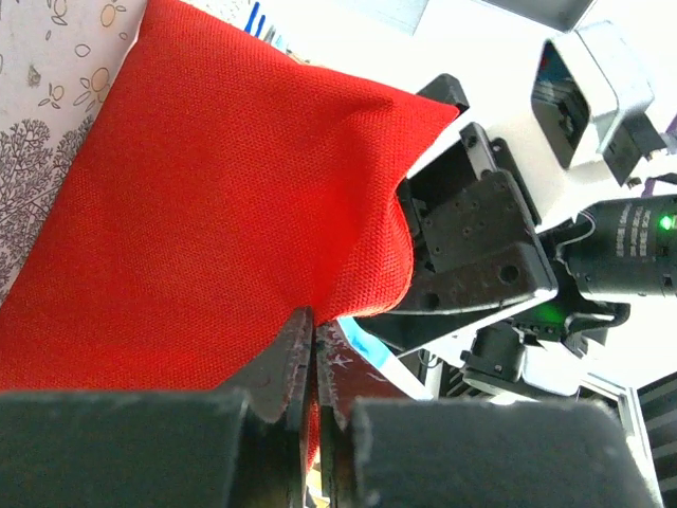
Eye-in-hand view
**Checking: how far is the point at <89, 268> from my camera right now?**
The camera is 0.172 metres from the point at <89, 268>.

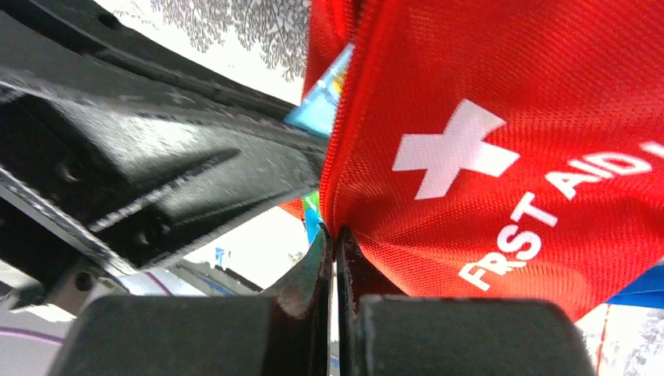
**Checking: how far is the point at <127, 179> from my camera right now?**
The camera is 0.108 metres from the point at <127, 179>.

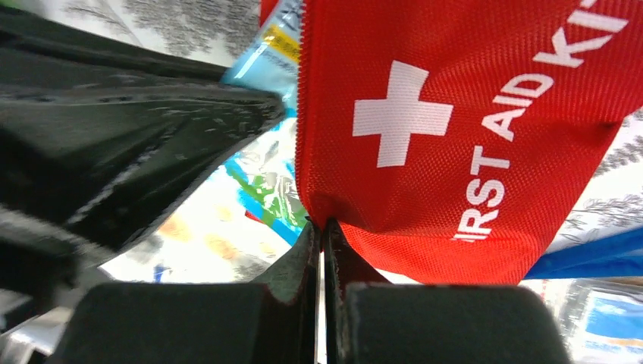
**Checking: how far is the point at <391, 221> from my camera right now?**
The camera is 0.126 metres from the point at <391, 221>.

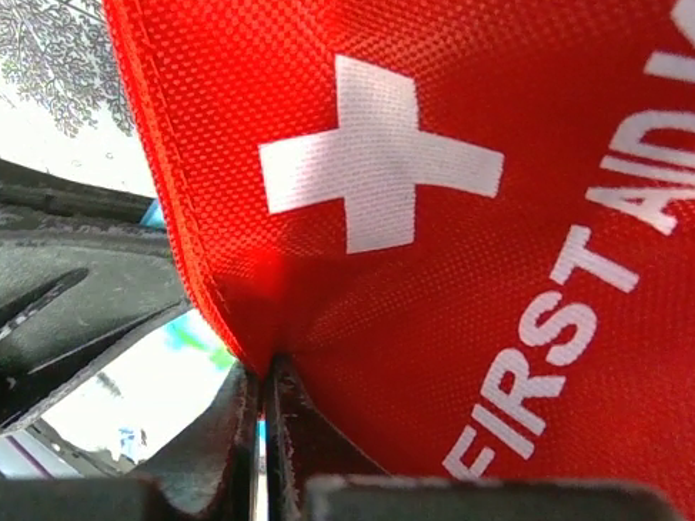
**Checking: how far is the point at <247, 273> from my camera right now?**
The camera is 0.109 metres from the point at <247, 273>.

